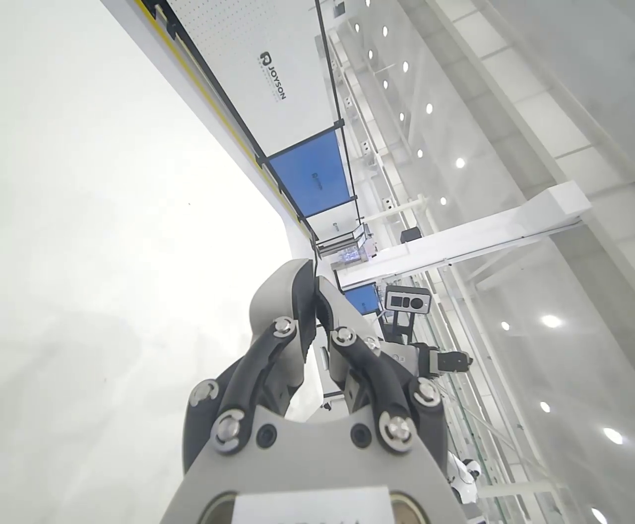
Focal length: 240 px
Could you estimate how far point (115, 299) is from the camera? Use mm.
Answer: 190
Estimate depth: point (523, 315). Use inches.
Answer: 130.6
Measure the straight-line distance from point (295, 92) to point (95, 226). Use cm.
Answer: 246.4
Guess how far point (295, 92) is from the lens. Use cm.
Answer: 203.4
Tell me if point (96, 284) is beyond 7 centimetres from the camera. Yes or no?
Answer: Yes
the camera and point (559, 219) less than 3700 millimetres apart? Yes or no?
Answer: Yes
